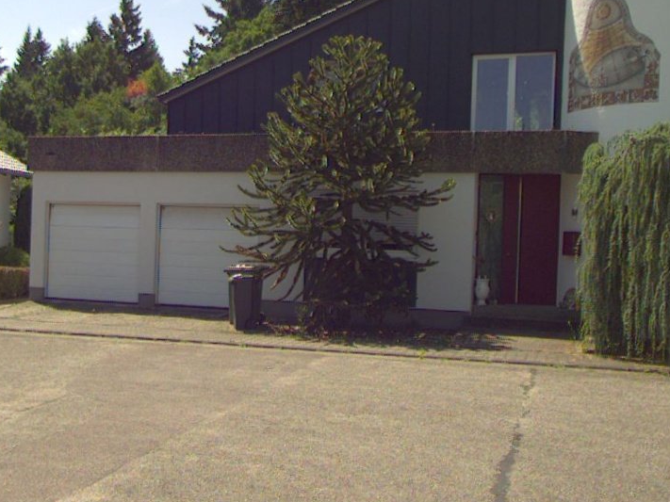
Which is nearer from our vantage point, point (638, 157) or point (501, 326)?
point (638, 157)

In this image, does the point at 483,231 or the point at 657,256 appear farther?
the point at 483,231

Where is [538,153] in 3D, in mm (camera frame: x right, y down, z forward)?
(3620, -1717, 17839)

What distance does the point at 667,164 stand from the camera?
42.9 feet

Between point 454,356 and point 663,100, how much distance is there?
730cm

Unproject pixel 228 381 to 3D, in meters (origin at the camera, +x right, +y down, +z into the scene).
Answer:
(-1.14, 1.33, 9.77)

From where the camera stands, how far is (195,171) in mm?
19355

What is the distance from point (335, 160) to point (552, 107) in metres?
4.59

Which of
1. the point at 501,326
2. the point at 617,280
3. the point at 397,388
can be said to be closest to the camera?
the point at 397,388

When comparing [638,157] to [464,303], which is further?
[464,303]

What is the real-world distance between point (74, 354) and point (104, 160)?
9.25 m

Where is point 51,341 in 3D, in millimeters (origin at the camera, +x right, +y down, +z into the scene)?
(-3918, 1212, 12410)

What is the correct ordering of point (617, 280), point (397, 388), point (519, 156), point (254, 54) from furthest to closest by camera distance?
point (254, 54)
point (519, 156)
point (617, 280)
point (397, 388)

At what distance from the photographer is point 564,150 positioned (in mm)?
17790

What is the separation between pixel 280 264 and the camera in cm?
1640

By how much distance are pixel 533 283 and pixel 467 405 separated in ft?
34.6

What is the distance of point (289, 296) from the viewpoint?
1895cm

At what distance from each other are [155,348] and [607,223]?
6.66 m

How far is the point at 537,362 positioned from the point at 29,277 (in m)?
12.1

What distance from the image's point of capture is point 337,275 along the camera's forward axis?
1673 centimetres

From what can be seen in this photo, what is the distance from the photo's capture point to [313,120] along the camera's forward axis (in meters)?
16.5

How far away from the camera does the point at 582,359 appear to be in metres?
13.1

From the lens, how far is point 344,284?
55.0ft
